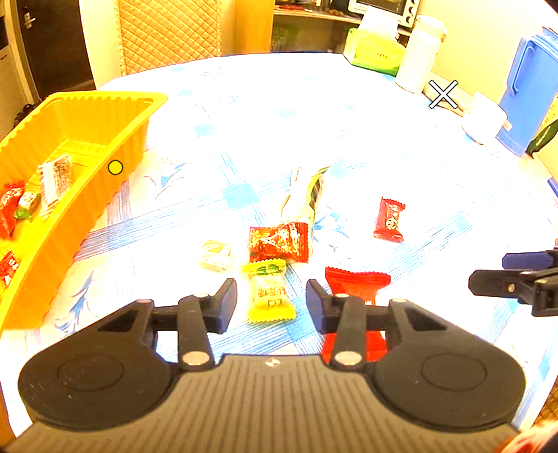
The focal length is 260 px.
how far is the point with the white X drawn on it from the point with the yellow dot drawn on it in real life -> They're about 61.4 centimeters apart.
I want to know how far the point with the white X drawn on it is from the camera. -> About 43.4 centimeters from the camera.
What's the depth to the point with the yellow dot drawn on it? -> Looks like 19.9 centimeters.
